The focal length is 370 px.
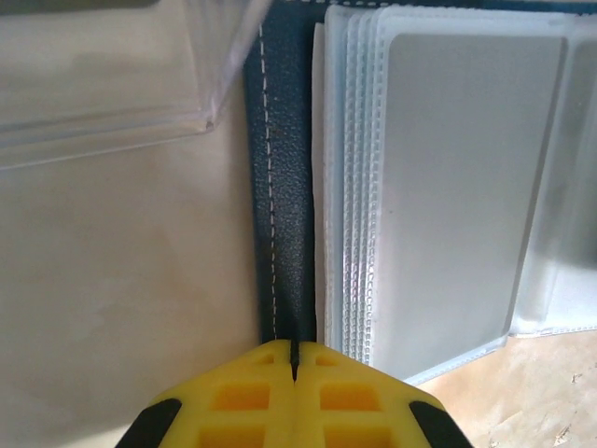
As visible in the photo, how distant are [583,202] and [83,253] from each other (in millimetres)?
141

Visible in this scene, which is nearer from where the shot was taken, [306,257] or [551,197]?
[306,257]

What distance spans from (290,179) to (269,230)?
0.012 meters

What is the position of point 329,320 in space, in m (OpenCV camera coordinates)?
(0.009, 0.022, 0.088)

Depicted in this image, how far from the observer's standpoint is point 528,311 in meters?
0.123

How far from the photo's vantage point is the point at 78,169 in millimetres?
65

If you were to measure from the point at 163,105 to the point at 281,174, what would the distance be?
2.5 cm

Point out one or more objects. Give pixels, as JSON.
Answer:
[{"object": "clear plastic box", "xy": [103, 84]}]

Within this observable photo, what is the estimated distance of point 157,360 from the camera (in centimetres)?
8.3

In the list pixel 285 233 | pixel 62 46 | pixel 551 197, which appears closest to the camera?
pixel 62 46

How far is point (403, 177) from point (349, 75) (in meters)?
0.026

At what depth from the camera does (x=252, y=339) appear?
0.301 feet

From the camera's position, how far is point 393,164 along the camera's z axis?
3.13 inches

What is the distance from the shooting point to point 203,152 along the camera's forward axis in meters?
0.073

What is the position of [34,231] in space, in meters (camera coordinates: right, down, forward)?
(-0.046, 0.001, 0.065)

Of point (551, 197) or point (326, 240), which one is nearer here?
point (326, 240)

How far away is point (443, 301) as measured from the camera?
10.2 cm

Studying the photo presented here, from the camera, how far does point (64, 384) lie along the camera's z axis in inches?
2.99
